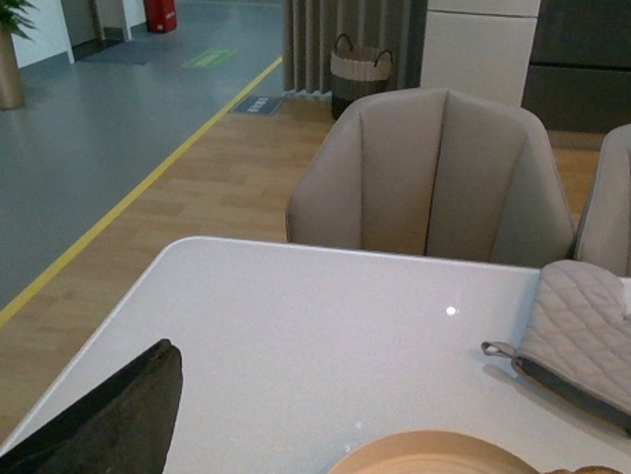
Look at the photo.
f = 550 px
* **estimated depth of the spot at pixel (491, 200):** 89.7 centimetres.
* **range to the spot at pixel (284, 276):** 76.6 centimetres.
* **deeper object, the spot at pixel (451, 469) vs the spot at pixel (440, 93):** The spot at pixel (440, 93).
